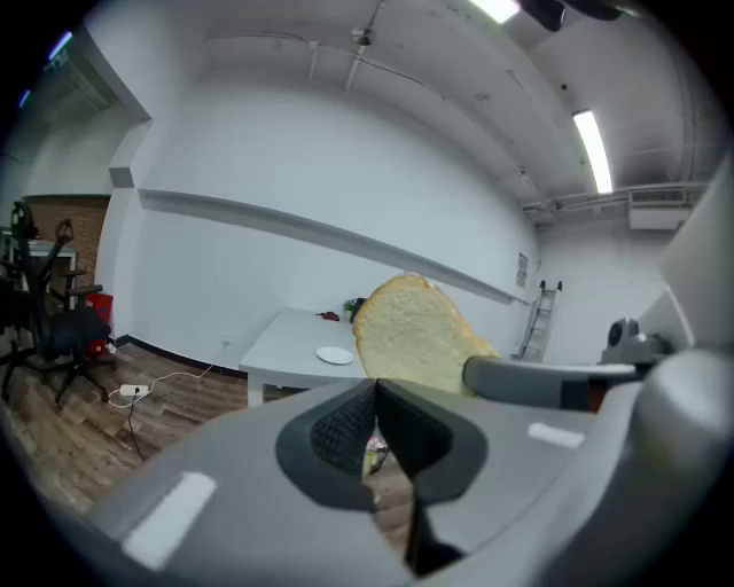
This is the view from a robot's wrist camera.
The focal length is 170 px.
What distance separates the slice from the camera in m? It's 0.14m away.
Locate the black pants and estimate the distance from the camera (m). I don't see any black pants in this image.
Locate the plate and estimate the distance from the camera (m). column 334, row 355, 0.66m
